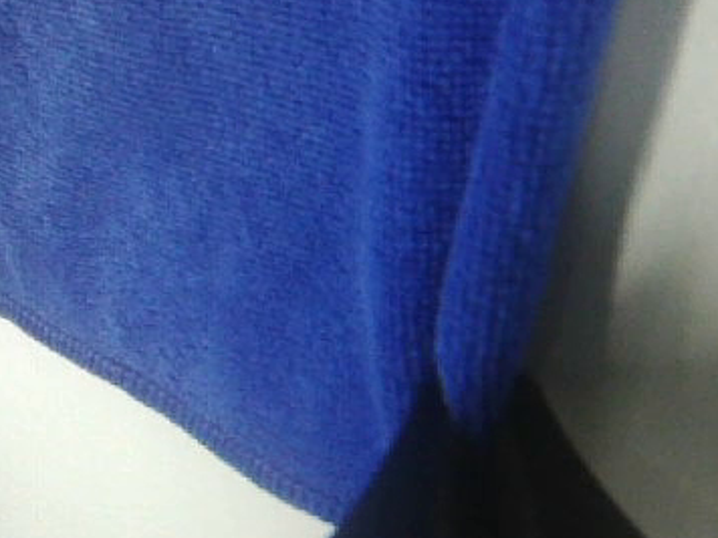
### what is distance of point (150, 266) to the camera
(in mm)
Approximately 149 millimeters.

### Point (606, 482) from point (380, 514), distance, in mm?
roughly 28 millimeters

### distance camera point (606, 482)
(in mm)
Close to 104 millimeters.

### distance from camera to point (380, 514), in mm?
The depth is 89 millimeters.

### Which is nearest the camera out of point (529, 488) and point (194, 474)?
It looks like point (529, 488) is nearer.

